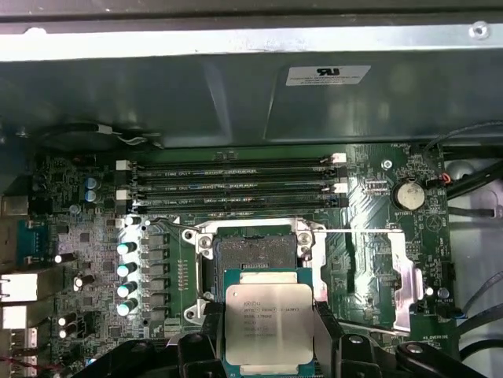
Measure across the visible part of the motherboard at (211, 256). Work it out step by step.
Real size ~ 30.2 cm
Opposite edges: (18, 267), (448, 243)
Apparent size = sqrt((448 - 18)**2 + (267 - 243)**2) = 431 px
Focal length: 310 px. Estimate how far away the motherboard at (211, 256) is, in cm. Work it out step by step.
Distance from the camera = focal length * real size / apparent size = 310 * 30.2 / 431 = 21.7 cm
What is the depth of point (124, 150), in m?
0.227
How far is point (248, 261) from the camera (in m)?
0.220
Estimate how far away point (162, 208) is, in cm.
22.4
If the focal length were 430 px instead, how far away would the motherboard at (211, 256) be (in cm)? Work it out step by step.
Distance from the camera = focal length * real size / apparent size = 430 * 30.2 / 431 = 30.1 cm
